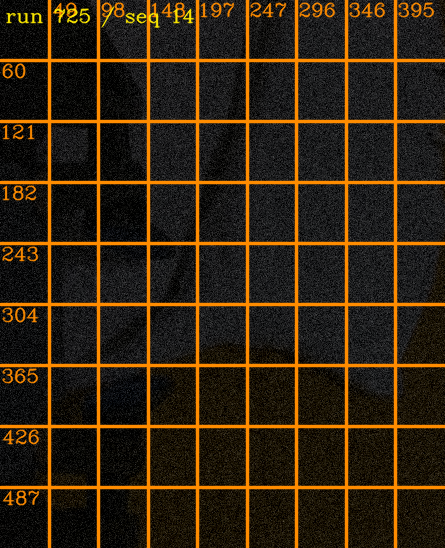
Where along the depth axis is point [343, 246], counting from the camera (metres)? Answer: 0.261
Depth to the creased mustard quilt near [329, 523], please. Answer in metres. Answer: 0.266
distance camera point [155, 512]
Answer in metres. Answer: 0.173
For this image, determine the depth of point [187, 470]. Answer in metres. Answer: 0.185
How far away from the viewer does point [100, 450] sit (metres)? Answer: 0.076
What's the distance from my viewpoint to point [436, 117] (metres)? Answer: 0.360
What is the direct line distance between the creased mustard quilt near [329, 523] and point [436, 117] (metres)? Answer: 0.380
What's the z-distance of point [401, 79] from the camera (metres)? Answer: 0.317
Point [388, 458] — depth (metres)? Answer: 0.316
